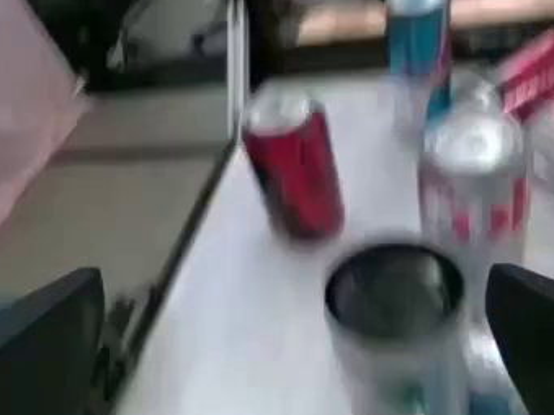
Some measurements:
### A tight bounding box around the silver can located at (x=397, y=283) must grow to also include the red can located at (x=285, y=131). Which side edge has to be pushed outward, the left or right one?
left

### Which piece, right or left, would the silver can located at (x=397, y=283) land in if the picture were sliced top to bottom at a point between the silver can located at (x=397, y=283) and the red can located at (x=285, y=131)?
right

